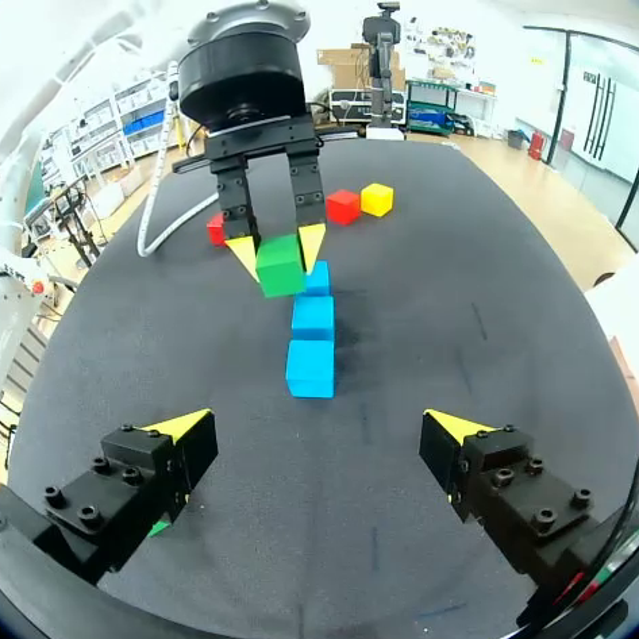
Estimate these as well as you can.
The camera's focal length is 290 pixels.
Pulling a string tight with the yellow cube at column 378, row 196 as the anchor and the green cube at column 280, row 270 as the far end, which way does it stretch in the image, right or left?
A: right
B: left
Answer:
B: left
From which side of the photo should a sideways-moving cover start so that the yellow cube at column 378, row 196 stays visible longer than the green cube at column 280, row 270, left or right?
A: left
B: right
Answer:
A: left
